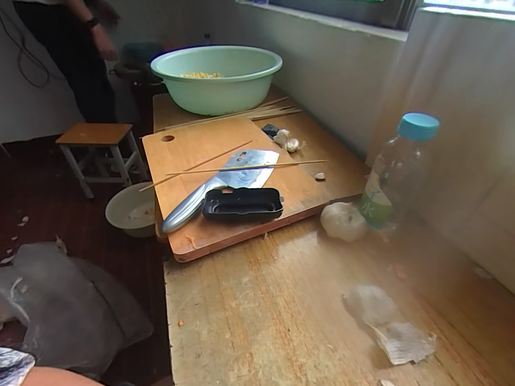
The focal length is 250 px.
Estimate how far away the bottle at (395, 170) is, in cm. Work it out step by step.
Edges: (419, 112), (375, 228)
True size ≈ 16.2 cm
Size in the image = sqrt((419 - 375)^2 + (228 - 112)^2) = 124 px
Distance = focal length * true size / size in the image = 250 * 16.2 / 124 = 32.7 cm
